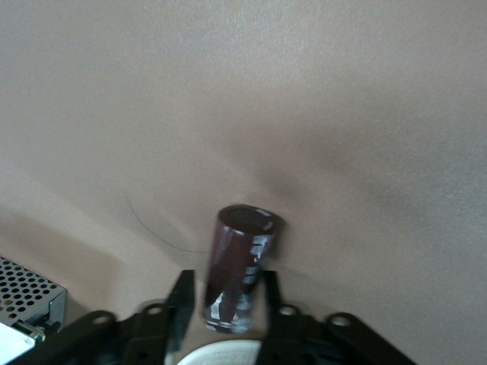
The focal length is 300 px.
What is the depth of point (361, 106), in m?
0.128
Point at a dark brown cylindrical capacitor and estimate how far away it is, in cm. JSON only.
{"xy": [246, 230], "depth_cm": 13.1}
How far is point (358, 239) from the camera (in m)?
0.147
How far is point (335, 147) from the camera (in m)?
0.136
